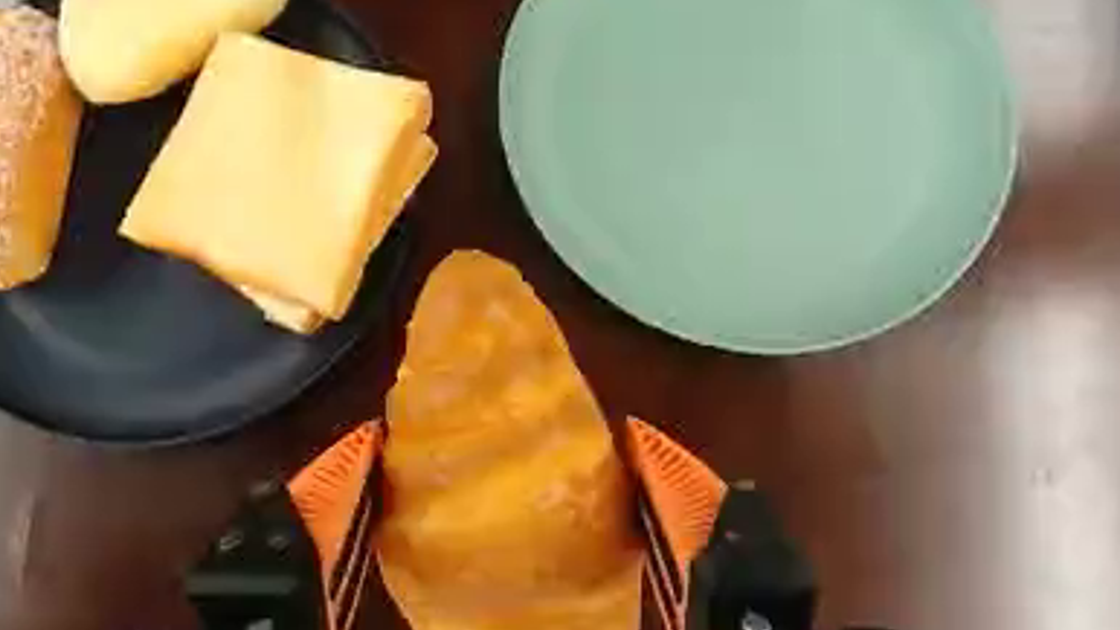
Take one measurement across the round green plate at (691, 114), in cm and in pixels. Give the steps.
Physical span ~ 25.6 cm
Endpoints: (500, 114), (1014, 114)
Span in the image = 1014 - 500 = 514 px
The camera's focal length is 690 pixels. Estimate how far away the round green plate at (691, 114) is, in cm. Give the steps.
Depth = focal length * physical span / span in the image = 690 * 25.6 / 514 = 34.4 cm
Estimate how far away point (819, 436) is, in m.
0.329
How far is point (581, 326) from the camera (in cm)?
34.2
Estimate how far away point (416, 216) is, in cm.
35.3
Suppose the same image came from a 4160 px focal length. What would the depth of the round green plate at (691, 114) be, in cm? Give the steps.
Depth = focal length * physical span / span in the image = 4160 * 25.6 / 514 = 207.2 cm
